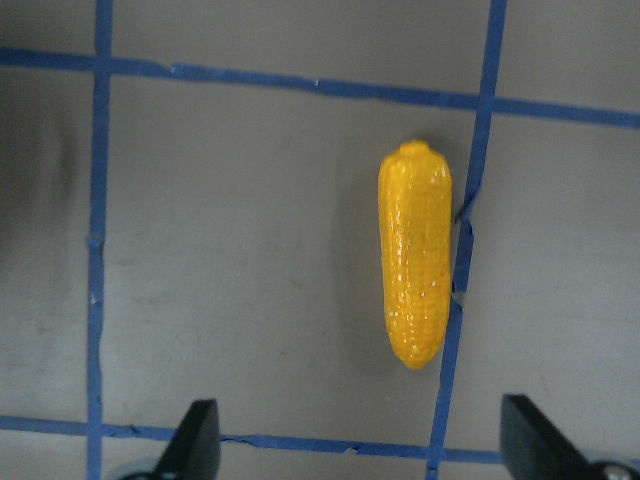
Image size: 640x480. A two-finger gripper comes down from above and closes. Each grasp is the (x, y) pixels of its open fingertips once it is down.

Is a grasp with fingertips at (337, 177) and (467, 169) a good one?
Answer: No

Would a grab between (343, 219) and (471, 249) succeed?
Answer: Yes

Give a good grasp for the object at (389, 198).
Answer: [[361, 257], [457, 253]]

